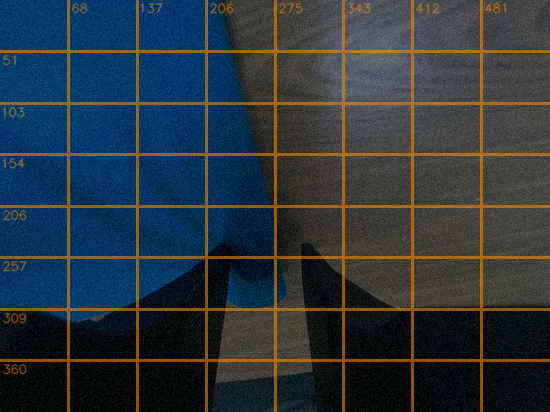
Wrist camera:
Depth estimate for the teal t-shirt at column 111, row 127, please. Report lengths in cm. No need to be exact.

Close to 12 cm.

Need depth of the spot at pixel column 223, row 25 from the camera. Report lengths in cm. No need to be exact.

Depth: 10 cm.

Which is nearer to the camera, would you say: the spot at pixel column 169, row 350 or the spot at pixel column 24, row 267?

The spot at pixel column 169, row 350 is closer to the camera.

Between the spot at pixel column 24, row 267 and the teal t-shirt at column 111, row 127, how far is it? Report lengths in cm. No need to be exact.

About 9 cm.

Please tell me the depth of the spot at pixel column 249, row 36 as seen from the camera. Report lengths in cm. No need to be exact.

10 cm, roughly.

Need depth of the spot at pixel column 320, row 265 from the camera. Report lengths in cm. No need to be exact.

The depth is 12 cm.

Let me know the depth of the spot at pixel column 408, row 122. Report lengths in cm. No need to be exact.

The depth is 12 cm.

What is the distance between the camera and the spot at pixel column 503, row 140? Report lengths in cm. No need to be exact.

Approximately 13 cm.

